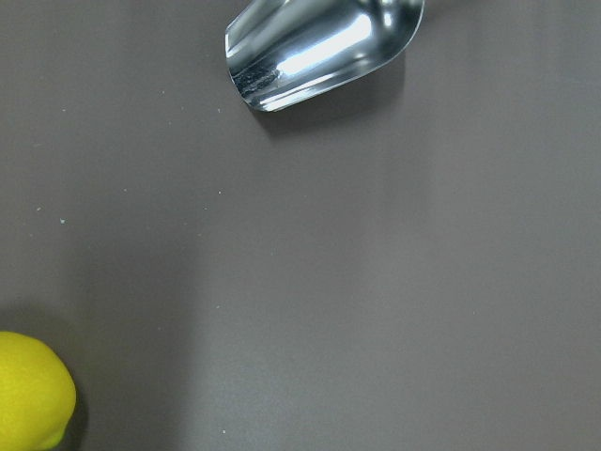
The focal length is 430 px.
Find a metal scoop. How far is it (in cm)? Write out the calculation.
Location: (319, 52)
Edges: (225, 55), (397, 55)
Size in the image = 397 − 225 = 172 px
Actual size ≈ 12.5 cm
Distance = focal length × actual size / size in the image = 430 × 12.5 / 172 = 31.2 cm
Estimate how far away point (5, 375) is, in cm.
26.9
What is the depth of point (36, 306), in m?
0.323
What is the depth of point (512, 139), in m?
0.346
